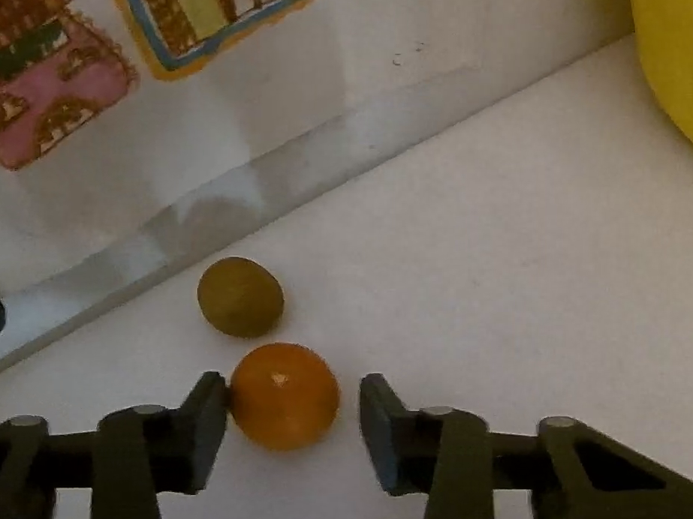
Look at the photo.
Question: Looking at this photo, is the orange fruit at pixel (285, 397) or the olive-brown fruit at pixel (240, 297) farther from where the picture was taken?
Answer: the olive-brown fruit

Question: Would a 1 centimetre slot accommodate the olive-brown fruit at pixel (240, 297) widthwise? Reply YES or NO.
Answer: NO

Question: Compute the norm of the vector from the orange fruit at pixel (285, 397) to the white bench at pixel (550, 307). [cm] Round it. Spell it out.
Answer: ten centimetres

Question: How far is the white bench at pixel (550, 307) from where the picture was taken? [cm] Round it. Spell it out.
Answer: eighteen centimetres

